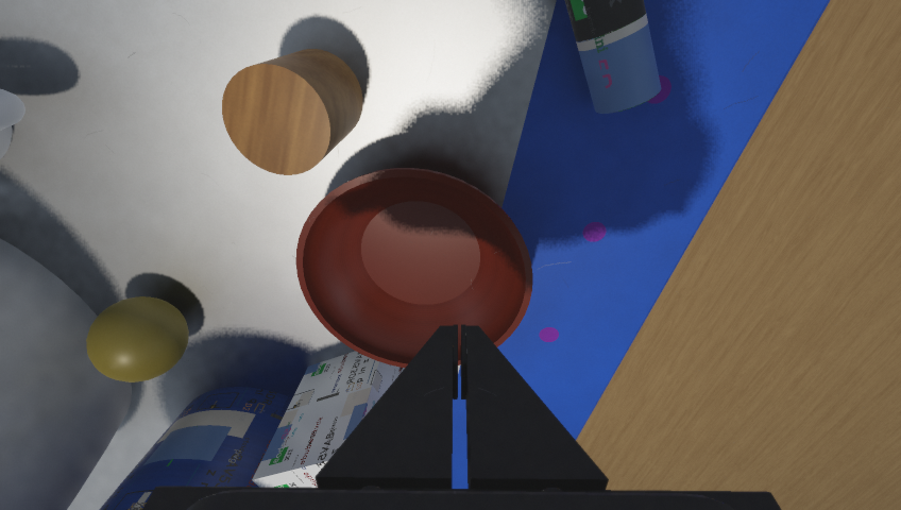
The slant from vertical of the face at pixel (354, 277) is 54°.
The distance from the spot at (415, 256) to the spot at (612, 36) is 110 millimeters.
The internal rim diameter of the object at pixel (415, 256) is 88 millimeters.
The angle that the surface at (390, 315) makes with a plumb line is 53°.
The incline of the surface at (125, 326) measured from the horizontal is 61°.
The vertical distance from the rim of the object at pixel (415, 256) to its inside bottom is 20 millimeters.
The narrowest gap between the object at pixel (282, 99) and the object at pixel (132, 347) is 109 millimeters.
